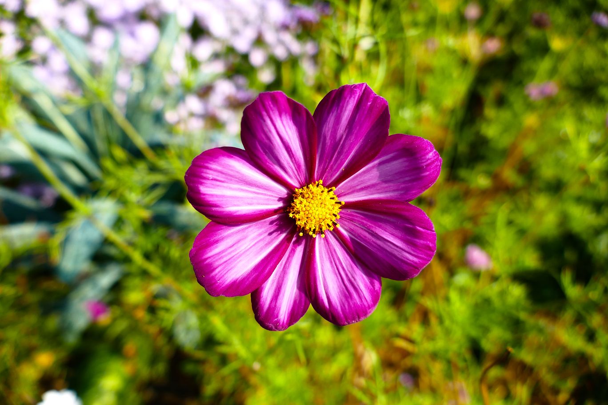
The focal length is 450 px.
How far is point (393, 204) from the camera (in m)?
0.130
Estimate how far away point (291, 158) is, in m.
0.131
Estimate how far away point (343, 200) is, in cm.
14.0
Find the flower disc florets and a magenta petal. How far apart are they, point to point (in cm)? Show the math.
Flower disc florets: at (315, 209), depth ≈ 13.0 cm
Magenta petal: at (232, 187), depth ≈ 12.4 cm
Offset across the image ≈ 2.4 cm
Depth offset = 13.0 - 12.4 = 0.6 cm
Straight-line distance = √(offset across the image² + depth offset²) = √(2.4² + 0.6²) = 2.5 cm
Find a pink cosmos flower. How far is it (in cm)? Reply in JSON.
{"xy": [313, 207], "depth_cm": 13.0}
